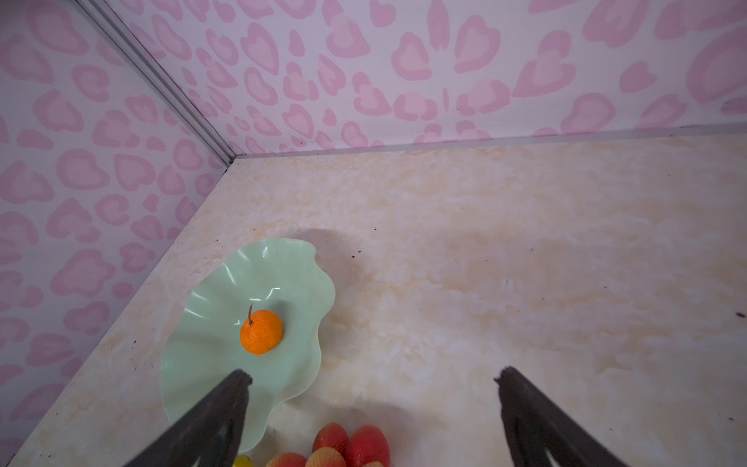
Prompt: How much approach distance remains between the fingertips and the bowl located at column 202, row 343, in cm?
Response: 18.9 centimetres

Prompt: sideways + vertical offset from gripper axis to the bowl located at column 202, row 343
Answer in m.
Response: left: 0.220 metres / down: 0.190 metres

